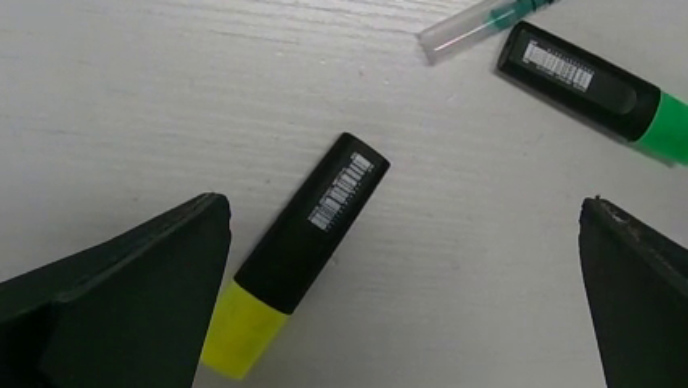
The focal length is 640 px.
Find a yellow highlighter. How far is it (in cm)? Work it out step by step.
Pixel: (294, 249)
Endpoints: (213, 367), (366, 145)
Span in pixels = sqrt((366 - 213)^2 + (367 - 145)^2) = 270 px
Real span: about 10.4 cm
Depth = focal length * real span / span in pixels = 640 * 10.4 / 270 = 24.7 cm
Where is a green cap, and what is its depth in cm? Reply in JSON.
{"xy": [679, 131], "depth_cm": 28.7}
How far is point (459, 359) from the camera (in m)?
0.29
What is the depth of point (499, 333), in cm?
29.0
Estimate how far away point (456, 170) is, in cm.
27.6
